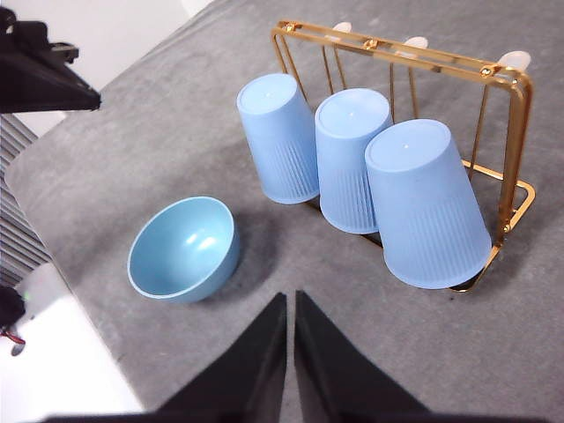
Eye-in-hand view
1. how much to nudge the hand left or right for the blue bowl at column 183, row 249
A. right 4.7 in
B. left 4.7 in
B
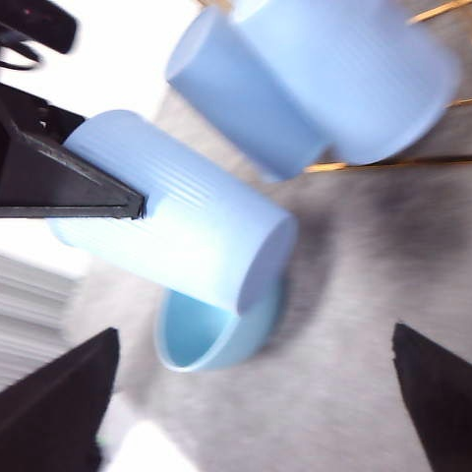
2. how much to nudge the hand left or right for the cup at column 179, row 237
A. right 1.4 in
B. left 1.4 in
B
